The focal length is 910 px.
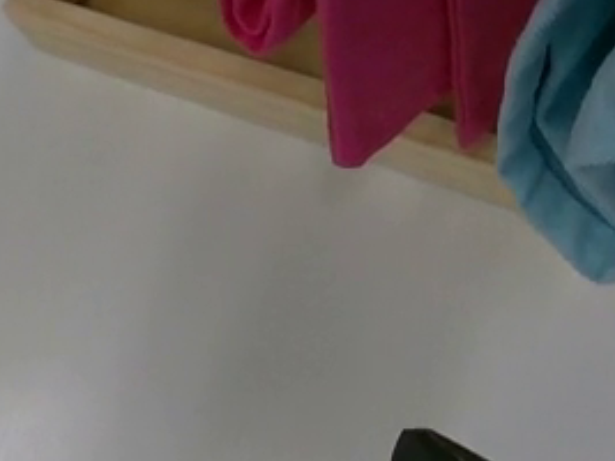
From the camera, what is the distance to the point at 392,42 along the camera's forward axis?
0.333m

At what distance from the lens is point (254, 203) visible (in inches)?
20.09

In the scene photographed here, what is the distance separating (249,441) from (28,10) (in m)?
0.275

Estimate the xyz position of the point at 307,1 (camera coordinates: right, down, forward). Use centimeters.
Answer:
(-0.1, -7.5, 31.1)

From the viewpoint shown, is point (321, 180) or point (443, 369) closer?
point (443, 369)

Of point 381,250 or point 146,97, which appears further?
point 146,97

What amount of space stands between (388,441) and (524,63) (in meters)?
0.244

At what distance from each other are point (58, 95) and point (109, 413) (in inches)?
7.97

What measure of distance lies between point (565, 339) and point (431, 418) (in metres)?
0.074

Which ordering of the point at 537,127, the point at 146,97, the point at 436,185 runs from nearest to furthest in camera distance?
the point at 537,127, the point at 436,185, the point at 146,97

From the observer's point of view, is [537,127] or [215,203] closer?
[537,127]

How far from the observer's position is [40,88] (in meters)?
0.558

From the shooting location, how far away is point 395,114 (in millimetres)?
374

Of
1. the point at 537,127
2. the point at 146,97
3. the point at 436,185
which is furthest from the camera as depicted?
the point at 146,97

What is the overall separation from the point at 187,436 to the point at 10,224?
0.173 metres

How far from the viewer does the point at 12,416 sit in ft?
1.626

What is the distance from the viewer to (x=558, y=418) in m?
0.451

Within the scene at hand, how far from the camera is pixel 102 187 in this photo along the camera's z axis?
1.737ft

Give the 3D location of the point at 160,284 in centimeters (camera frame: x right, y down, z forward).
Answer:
(-8.3, 3.0, 50.5)

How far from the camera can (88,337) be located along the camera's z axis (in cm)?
50.2

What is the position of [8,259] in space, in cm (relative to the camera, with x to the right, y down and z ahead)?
(-18.0, 1.6, 52.6)

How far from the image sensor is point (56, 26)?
0.515 m

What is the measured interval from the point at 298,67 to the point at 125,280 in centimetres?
15.2
